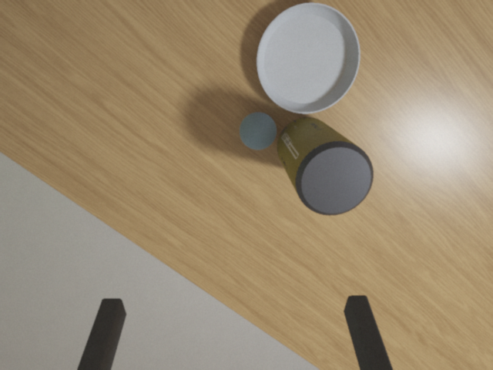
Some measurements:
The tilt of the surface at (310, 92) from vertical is 90°.
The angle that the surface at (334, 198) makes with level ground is 0°.
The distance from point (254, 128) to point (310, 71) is 88 millimeters.
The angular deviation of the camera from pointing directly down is 21°.
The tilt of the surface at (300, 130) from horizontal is 90°.
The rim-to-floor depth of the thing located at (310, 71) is 15 millimeters.
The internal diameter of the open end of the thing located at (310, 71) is 102 millimeters.
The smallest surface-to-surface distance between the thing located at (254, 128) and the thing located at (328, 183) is 7 millimeters.
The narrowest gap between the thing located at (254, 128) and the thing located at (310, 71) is 15 millimeters.
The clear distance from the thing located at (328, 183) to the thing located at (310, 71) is 6 millimeters.
